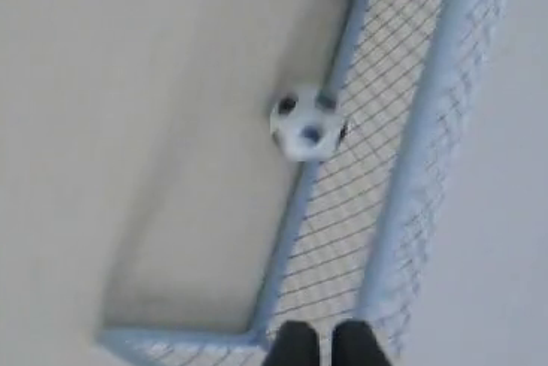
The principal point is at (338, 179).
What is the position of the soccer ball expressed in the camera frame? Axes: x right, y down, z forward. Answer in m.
(-0.014, -0.023, 0.343)
